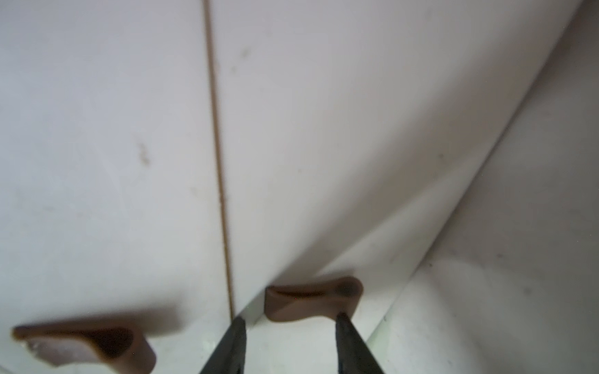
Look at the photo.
[request] I'd like the distance from the camera to the point at (274, 117).
[A] 106 mm
[B] 51 mm
[reply] B
[request] From this vantage point, how far off is the point at (253, 154)?
[A] 15 mm
[B] 29 mm
[C] 55 mm
[D] 104 mm
[reply] C
[request] Distance from camera to the point at (347, 140): does it exceed 30 mm?
[A] Yes
[B] No
[reply] A
[request] The point at (107, 327) or the point at (82, 180), farther from camera?
[A] the point at (107, 327)
[B] the point at (82, 180)
[reply] A
